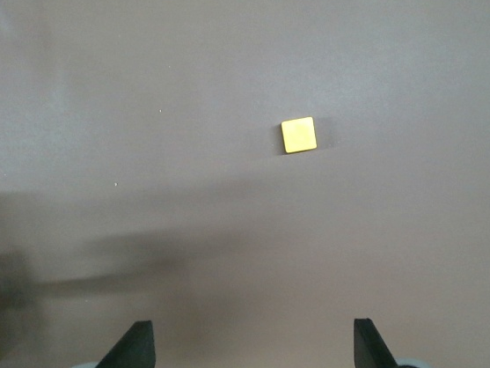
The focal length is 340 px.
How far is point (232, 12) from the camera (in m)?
0.55
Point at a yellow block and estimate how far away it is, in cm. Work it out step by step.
Position in the image: (298, 134)
Opposite edges: (296, 119), (301, 151)
Size in pixels = √((301 - 296)² + (151 - 119)²) = 32 px
Actual size ≈ 5.1 cm
Distance from the camera = focal length × actual size / size in pixels = 340 × 5.1 / 32 = 54.2 cm
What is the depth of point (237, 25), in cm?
55.2
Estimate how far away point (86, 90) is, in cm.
57.3
